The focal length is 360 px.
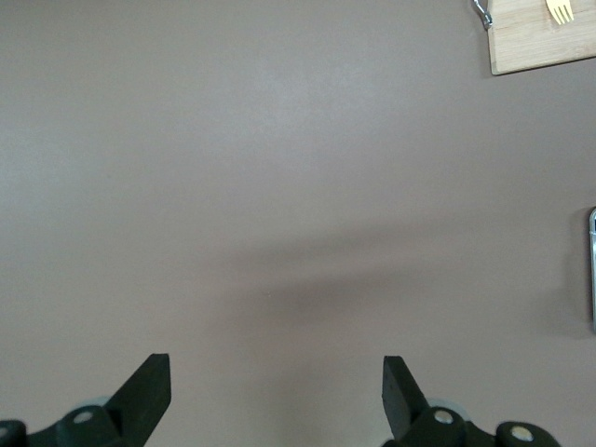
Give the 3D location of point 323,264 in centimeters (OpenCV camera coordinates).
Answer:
(3.4, 5.5, 55.0)

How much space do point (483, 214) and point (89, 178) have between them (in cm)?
59.0

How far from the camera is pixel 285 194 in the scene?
53.3 centimetres

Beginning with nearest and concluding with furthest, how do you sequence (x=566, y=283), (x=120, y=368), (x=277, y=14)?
(x=277, y=14) < (x=566, y=283) < (x=120, y=368)

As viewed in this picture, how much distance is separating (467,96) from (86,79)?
540mm

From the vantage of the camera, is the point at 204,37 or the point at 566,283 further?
the point at 566,283

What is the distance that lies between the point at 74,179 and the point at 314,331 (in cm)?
43.7

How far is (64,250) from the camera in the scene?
22.32 inches

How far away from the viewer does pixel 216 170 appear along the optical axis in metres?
0.531

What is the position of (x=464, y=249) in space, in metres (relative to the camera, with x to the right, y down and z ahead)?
(0.243, 0.032, 0.536)

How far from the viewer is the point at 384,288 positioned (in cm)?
55.3

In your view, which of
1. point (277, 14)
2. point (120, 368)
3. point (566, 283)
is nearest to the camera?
point (277, 14)

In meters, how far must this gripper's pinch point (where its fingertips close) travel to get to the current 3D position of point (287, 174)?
0.389

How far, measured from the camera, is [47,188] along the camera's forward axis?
549mm

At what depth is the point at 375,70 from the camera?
1.622ft

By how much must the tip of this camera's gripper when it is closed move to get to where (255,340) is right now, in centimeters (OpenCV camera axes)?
(-6.3, 11.9, 41.6)

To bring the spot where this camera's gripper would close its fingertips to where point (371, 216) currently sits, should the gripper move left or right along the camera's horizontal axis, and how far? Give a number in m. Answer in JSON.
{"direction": "right", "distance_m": 0.114}

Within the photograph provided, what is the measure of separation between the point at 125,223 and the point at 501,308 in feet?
1.946

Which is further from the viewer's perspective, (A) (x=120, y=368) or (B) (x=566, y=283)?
(A) (x=120, y=368)

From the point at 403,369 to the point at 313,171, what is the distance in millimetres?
412

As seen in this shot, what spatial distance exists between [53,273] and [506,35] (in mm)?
754

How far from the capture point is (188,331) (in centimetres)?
58.3

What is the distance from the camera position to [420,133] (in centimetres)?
50.7

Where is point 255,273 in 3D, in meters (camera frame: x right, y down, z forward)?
(-0.070, 0.071, 0.559)

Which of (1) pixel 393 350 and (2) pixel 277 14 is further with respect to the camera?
(1) pixel 393 350

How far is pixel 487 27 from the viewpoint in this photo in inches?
18.69

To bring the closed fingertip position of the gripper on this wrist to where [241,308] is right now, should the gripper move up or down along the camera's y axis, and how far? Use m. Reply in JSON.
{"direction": "down", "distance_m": 0.066}
